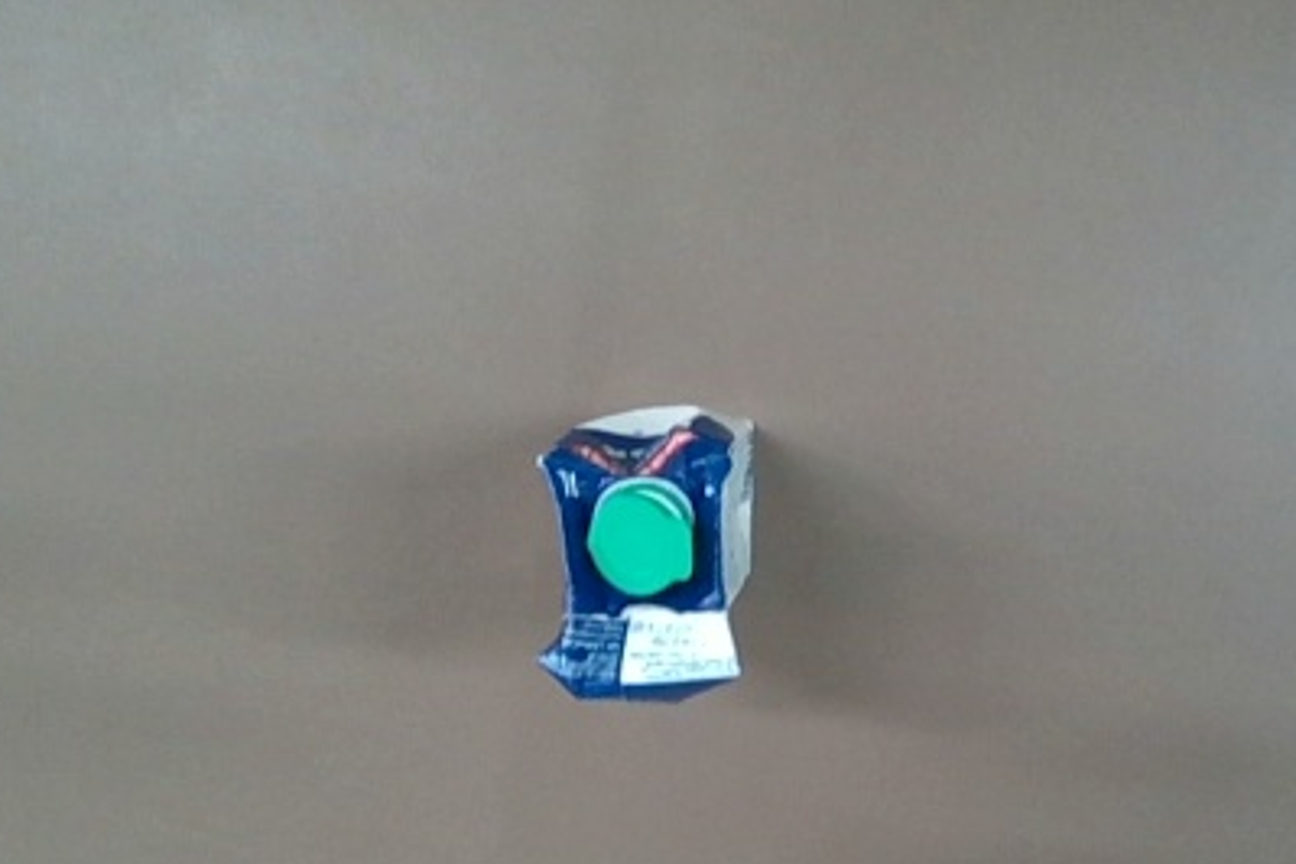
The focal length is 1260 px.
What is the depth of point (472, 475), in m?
0.57
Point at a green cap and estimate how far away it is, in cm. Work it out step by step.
Pixel: (641, 537)
Edge pixels: (641, 479), (641, 596)
Apparent size = 596 - 479 = 117 px
Actual size: about 3.5 cm
Depth = focal length * actual size / apparent size = 1260 * 3.5 / 117 = 37.7 cm
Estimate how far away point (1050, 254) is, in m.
0.55
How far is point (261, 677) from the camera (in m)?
0.59
